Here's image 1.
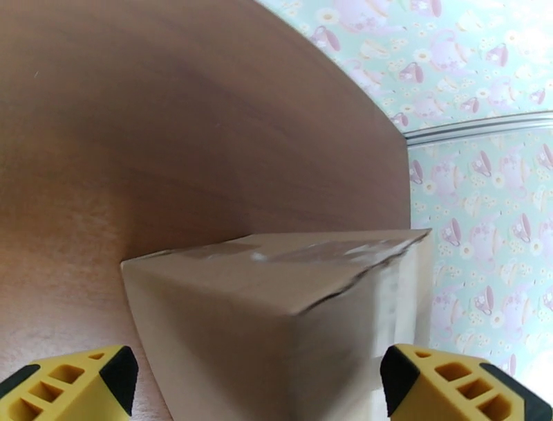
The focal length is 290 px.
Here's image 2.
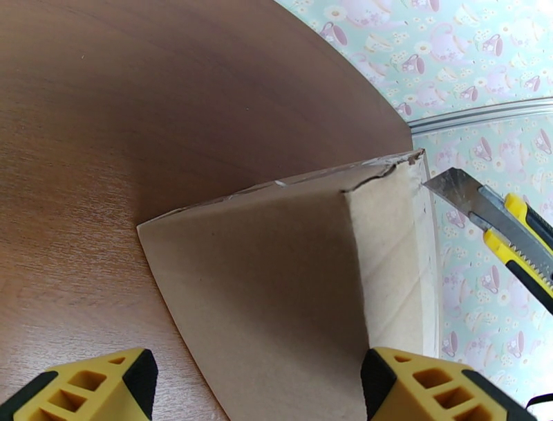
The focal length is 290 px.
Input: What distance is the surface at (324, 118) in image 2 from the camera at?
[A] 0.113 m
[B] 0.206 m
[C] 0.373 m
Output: [C]
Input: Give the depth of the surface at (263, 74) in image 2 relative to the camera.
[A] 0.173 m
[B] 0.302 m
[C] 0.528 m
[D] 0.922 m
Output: [B]
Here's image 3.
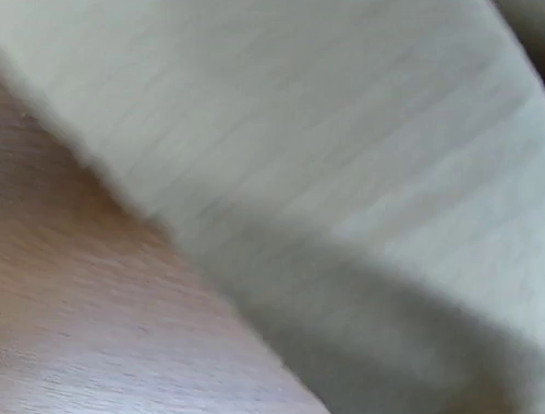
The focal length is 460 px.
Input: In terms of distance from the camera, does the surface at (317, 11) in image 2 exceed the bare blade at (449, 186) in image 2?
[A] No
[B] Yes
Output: [B]
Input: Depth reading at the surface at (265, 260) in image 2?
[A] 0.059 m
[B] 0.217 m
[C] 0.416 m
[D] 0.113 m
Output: [D]
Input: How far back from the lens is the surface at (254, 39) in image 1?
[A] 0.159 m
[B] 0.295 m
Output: [B]
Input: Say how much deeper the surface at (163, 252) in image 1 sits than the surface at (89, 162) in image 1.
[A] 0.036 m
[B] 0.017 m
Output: [A]
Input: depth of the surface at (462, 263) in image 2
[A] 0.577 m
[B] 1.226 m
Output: [A]
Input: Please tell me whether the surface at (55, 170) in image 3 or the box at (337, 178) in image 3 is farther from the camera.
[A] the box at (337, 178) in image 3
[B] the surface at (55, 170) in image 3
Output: [B]
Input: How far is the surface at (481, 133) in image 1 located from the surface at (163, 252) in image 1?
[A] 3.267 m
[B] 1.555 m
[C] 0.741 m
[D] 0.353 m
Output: [C]
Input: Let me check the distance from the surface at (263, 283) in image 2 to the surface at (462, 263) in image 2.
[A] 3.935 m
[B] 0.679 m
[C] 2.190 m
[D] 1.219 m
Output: [B]
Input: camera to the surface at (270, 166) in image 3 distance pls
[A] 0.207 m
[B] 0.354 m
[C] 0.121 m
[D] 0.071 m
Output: [D]
